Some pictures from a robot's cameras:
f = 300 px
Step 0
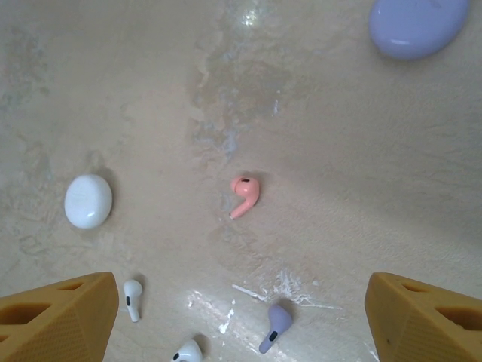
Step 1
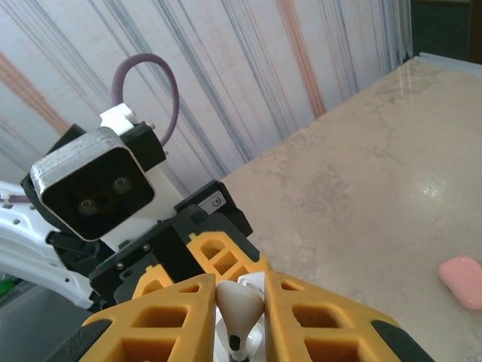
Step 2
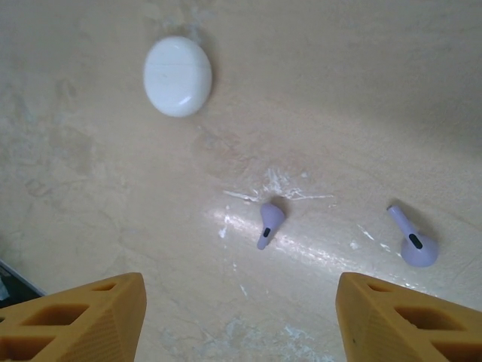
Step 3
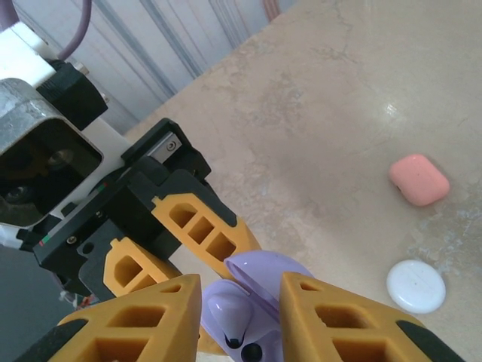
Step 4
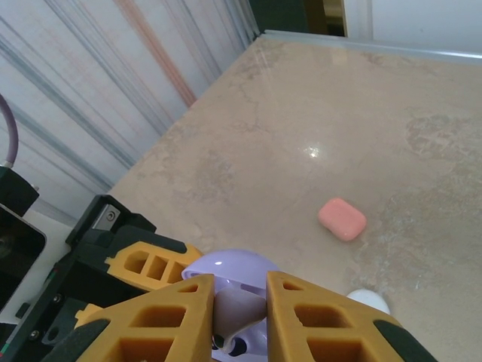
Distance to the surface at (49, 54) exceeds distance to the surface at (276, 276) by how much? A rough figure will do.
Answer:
45 centimeters.
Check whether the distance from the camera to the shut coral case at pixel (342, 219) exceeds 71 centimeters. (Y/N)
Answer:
N.
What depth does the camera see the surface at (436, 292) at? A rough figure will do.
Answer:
32 centimeters.
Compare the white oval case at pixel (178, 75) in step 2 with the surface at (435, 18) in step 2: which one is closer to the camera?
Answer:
The surface at (435, 18) in step 2.
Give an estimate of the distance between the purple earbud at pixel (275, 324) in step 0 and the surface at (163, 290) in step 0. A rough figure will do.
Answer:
10 centimeters.
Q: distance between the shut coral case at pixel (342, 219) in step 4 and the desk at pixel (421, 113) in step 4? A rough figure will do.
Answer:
22 centimeters.
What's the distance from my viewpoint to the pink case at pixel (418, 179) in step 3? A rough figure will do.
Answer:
33 centimeters.
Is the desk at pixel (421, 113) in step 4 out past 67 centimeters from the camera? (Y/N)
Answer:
N.
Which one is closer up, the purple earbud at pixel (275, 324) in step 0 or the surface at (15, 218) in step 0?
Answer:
The purple earbud at pixel (275, 324) in step 0.
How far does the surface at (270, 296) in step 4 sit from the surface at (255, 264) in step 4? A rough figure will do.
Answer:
3 centimeters.
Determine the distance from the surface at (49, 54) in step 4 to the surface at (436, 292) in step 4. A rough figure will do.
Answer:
70 centimeters.
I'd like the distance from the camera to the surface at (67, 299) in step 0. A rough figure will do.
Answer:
7 centimeters.
